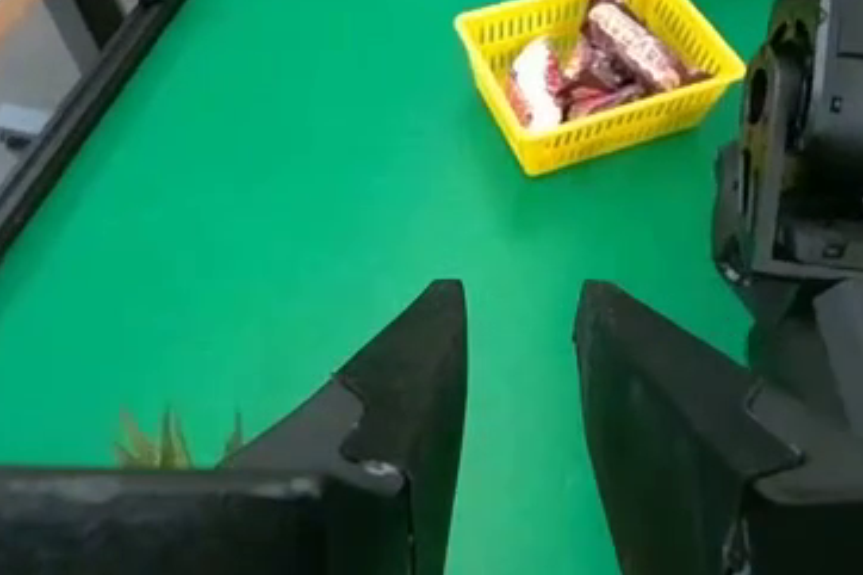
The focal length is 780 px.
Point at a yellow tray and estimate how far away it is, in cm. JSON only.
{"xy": [497, 29], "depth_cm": 50.9}
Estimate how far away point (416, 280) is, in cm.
44.7
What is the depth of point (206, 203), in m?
0.482
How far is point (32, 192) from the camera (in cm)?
47.9
